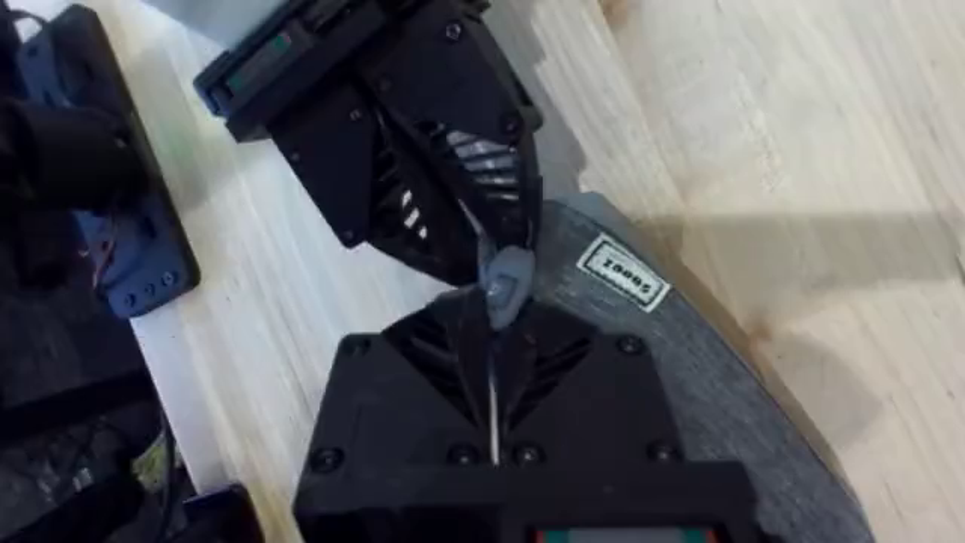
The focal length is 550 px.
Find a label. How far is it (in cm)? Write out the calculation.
Pixel: (624, 272)
Opposite edges: (587, 247), (664, 298)
Apparent span = √((664 - 587)² + (298 - 247)²) = 92 px
Real span ≈ 3.8 cm
Depth = focal length × real span / apparent span = 550 × 3.8 / 92 = 22.7 cm
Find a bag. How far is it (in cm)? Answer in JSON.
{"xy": [709, 362], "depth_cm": 21.7}
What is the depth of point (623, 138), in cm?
27.2
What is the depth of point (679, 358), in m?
0.216
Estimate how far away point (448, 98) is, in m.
0.187
